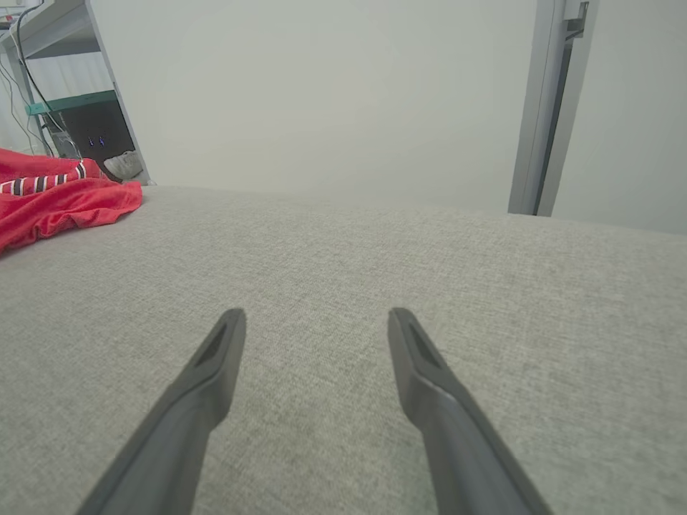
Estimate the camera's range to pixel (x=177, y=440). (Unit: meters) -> 0.060
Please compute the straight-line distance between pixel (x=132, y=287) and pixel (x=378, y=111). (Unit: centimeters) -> 52.2
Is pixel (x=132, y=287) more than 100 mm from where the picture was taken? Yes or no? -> yes
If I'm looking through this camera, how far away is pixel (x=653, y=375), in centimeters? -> 11.6
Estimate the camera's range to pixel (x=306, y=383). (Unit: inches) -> 4.7
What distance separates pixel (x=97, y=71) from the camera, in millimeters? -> 2157
